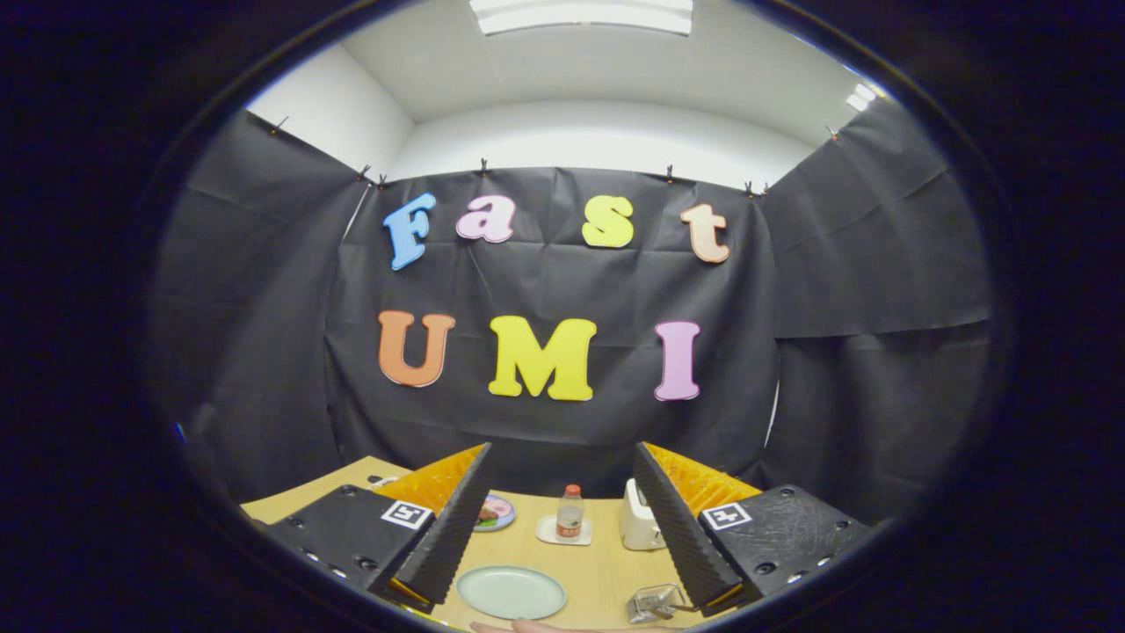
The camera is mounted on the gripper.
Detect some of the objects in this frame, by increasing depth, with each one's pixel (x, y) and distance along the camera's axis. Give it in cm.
1. bottle with red cap: [569, 512]; 47.8 cm
2. colorful plate: [506, 512]; 60.5 cm
3. yellow foam letter: [565, 354]; 95.6 cm
4. orange foam letter: [395, 323]; 96.7 cm
5. black curtain: [627, 253]; 103.7 cm
6. yellow foam letter: [608, 225]; 107.1 cm
7. pink foam letter: [490, 217]; 107.9 cm
8. blue foam letter: [410, 220]; 109.2 cm

